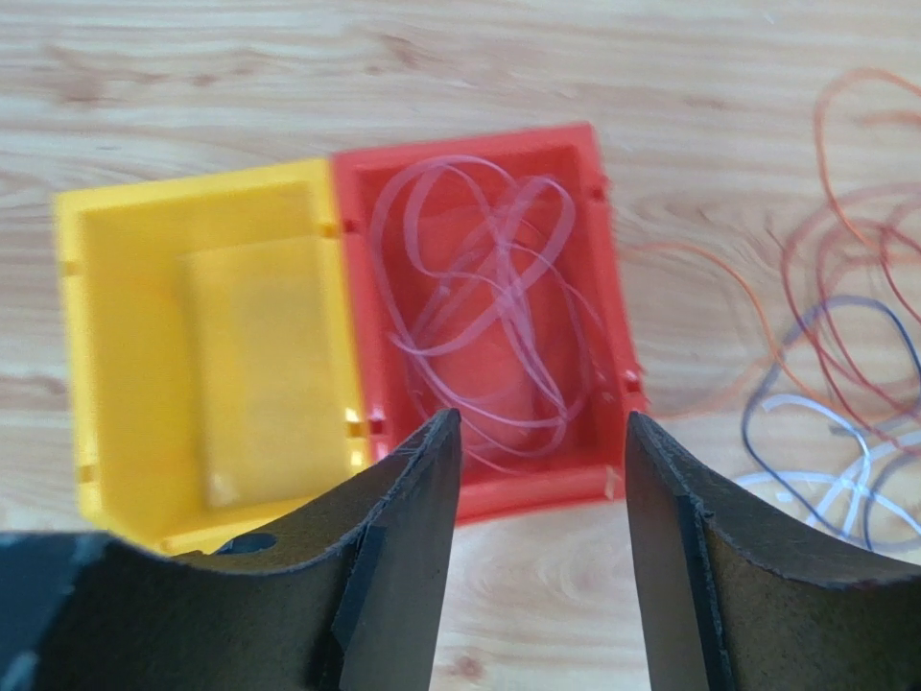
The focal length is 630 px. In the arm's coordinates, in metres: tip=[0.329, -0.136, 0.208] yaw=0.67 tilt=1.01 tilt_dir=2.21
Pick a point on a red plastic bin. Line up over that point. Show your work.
Red plastic bin: at (564, 478)
Going straight down, the gripper lands at: (525, 434)
Offset right in the image ≈ 0.019 m
Offset up in the image ≈ -0.021 m
Image right, in the arm's axes = (cos(yaw), sin(yaw)) = (cos(0.67), sin(0.67)) = (0.784, 0.621)
Image up, in the arm's axes = (-sin(yaw), cos(yaw)) = (-0.621, 0.784)
Move = offset right × image right + offset up × image up = 0.019 × (0.784, 0.621) + (-0.021) × (-0.621, 0.784) = (0.028, -0.005) m
Goal = tip + move = (0.329, -0.136) + (0.028, -0.005) = (0.357, -0.141) m
Distance to move = √(0.028² + (-0.005)²) = 0.028 m
Lined up to begin with (within 0.02 m)? 0.028 ≥ 0.02, so no
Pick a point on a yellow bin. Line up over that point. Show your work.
Yellow bin: at (219, 433)
Going straight down, the gripper lands at: (525, 434)
Offset right in the image ≈ -0.167 m
Offset up in the image ≈ -0.002 m
Image right, in the arm's axes = (cos(yaw), sin(yaw)) = (cos(0.67), sin(0.67)) = (0.784, 0.621)
Image up, in the arm's axes = (-sin(yaw), cos(yaw)) = (-0.621, 0.784)
Move = offset right × image right + offset up × image up = -0.167 × (0.784, 0.621) + (-0.002) × (-0.621, 0.784) = (-0.130, -0.105) m
Goal = tip + move = (0.329, -0.136) + (-0.130, -0.105) = (0.199, -0.241) m
Distance to move = √((-0.130)² + (-0.105)²) = 0.167 m
Lined up to begin with (within 0.02 m)? 0.167 ≥ 0.02, so no
